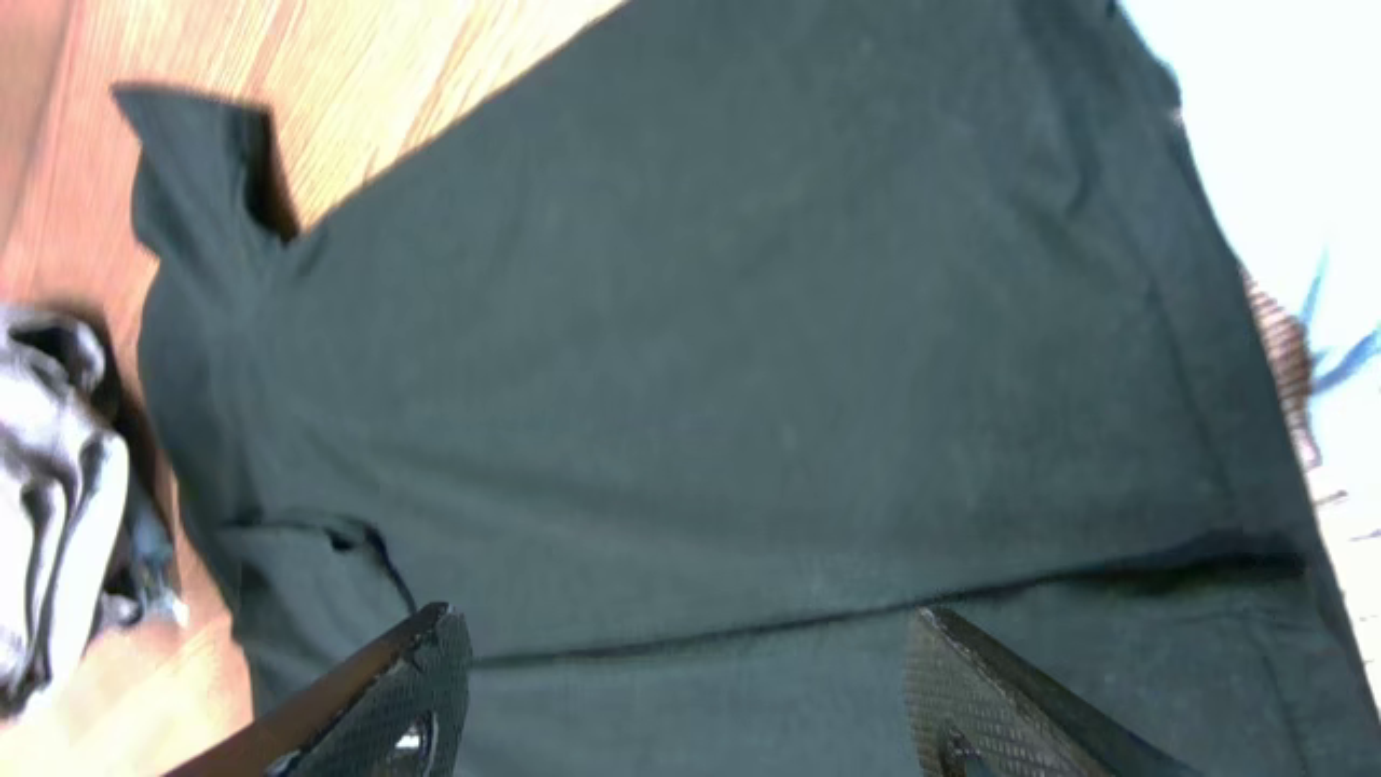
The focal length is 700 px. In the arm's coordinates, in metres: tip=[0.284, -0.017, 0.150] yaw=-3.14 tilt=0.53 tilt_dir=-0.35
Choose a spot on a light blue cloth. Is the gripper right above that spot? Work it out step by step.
Light blue cloth: pixel (1274, 61)
Going straight down, the gripper lands at: (921, 389)
Offset right in the picture: about 0.075 m
Offset up in the picture: about 0.093 m
Picture right, in the arm's axes = (cos(yaw), sin(yaw)) = (cos(-3.14), sin(-3.14)) = (-1.000, -0.002)
Picture up, in the arm's axes = (-sin(yaw), cos(yaw)) = (0.002, -1.000)
Move = offset right * picture right + offset up * picture up = 0.075 * (-1.000, -0.002) + 0.093 * (0.002, -1.000) = (-0.075, -0.093) m
New position = tip + move = (0.284, -0.017) + (-0.075, -0.093) = (0.209, -0.110) m
Distance to move = sqrt((-0.075)^2 + (-0.093)^2) = 0.119 m
Lined up (within 0.02 m)? 0.119 >= 0.02, so no
